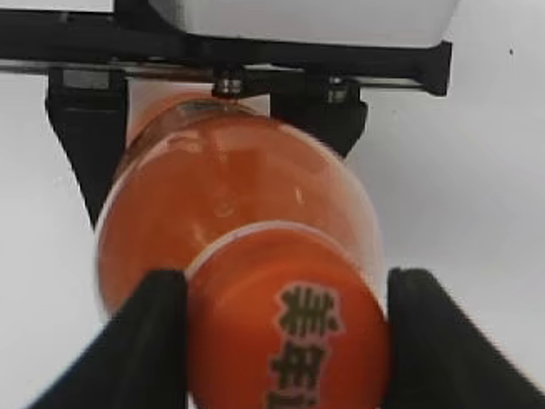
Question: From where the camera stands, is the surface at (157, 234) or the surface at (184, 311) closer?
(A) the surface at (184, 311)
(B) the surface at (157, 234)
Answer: A

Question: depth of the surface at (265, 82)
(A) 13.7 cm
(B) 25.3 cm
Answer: B

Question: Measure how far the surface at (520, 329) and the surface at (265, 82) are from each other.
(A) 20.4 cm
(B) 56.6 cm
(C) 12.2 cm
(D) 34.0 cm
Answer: A

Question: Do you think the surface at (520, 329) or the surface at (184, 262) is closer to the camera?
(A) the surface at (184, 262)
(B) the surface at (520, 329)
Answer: A

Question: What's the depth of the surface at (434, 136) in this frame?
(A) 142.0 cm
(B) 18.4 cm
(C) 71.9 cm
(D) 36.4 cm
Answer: D

